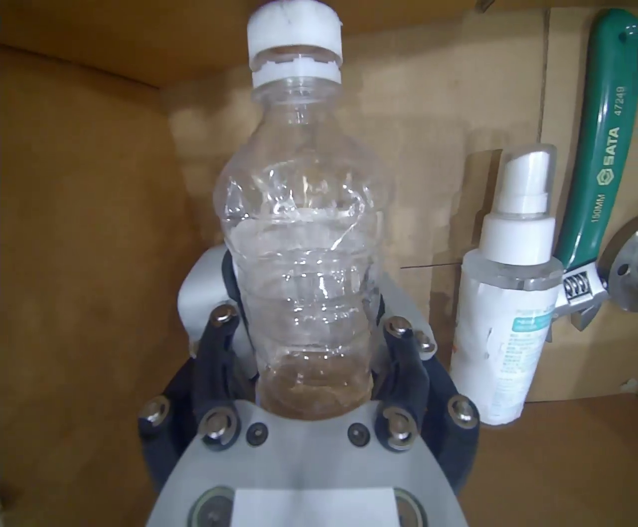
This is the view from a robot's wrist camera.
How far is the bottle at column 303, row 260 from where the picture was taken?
approx. 3.2 inches
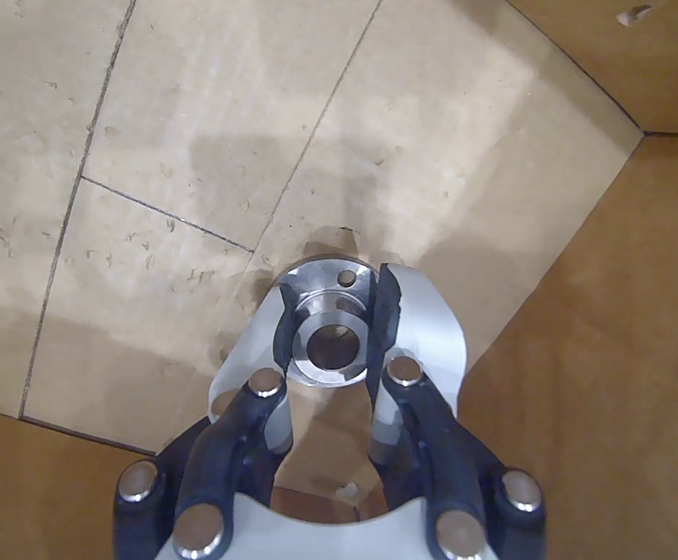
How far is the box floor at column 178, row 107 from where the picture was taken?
approx. 4.2 inches
